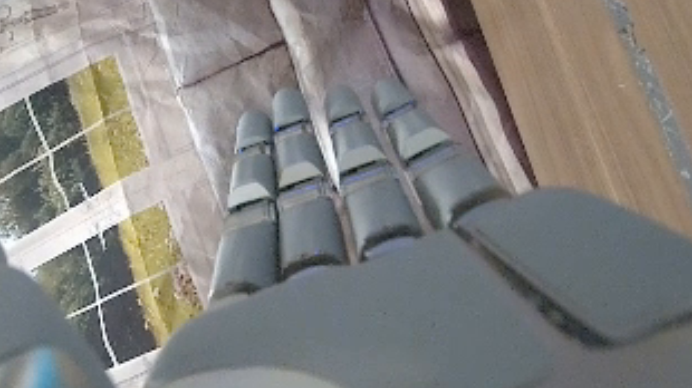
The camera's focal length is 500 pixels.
More than 10 inches between the camera and the point at x=94, y=121?

yes

So how far away from us is the point at x=597, y=3 in this picture? In inches, please. Round it.

13 inches

Depth reading at the point at x=664, y=123? In inches, please. Round it.

13 inches

Checking: how far is the point at x=135, y=195 from my camera right now? In inches, please. Round it.

22 inches

